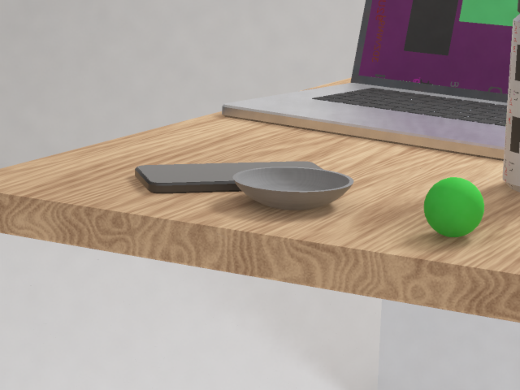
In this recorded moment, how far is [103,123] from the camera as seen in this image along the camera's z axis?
421.5 centimetres

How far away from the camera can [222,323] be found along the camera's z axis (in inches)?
118.36

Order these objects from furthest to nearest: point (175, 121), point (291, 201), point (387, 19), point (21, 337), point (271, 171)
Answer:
point (175, 121) → point (21, 337) → point (387, 19) → point (271, 171) → point (291, 201)

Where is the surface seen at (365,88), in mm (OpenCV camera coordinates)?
(114, -115, 1529)

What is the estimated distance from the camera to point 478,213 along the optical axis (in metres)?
0.924

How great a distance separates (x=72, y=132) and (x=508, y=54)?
9.517 ft

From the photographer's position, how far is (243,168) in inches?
43.37

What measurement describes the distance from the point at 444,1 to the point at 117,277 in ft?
6.363

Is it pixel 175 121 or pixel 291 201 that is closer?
pixel 291 201

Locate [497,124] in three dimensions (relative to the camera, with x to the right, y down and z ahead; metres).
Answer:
(0.221, -0.065, 1.315)

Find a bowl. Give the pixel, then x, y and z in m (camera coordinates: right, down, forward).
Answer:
[292, 183], at (0.025, -0.009, 1.053)

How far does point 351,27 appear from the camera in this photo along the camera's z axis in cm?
399.9

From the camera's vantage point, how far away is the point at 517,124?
1072 millimetres

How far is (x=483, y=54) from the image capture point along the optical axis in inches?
58.08

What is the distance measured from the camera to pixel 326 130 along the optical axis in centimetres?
131.5

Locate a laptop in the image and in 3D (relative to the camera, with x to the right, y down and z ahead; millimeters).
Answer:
(413, 80), at (165, -124, 1522)

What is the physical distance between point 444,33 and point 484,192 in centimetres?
45.9

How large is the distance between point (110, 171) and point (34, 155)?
10.549 ft

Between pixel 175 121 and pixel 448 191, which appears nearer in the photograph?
pixel 448 191
